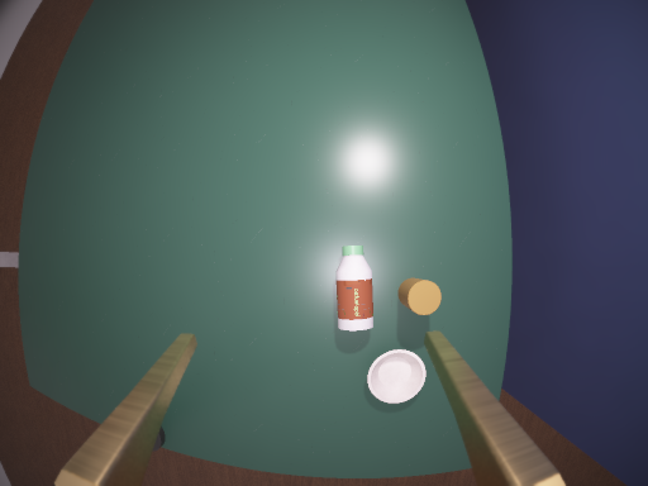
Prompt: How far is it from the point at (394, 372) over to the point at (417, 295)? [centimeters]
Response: 14.5

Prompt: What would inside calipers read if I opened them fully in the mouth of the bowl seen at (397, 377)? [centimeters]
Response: 7.8

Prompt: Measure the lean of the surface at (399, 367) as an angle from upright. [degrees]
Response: 90

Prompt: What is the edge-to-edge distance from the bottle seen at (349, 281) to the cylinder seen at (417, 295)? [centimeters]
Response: 4.1

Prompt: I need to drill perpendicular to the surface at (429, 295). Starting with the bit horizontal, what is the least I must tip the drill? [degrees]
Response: 90

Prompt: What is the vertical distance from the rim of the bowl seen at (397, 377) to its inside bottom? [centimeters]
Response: 2.1

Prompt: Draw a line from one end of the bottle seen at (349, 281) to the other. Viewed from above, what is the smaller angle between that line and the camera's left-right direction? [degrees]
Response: 88

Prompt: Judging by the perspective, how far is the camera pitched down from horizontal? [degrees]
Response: 84

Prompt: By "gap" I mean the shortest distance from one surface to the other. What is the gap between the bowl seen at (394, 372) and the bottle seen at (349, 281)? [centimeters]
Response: 4.5

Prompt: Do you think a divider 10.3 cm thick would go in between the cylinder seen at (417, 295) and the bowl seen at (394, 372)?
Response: Nope

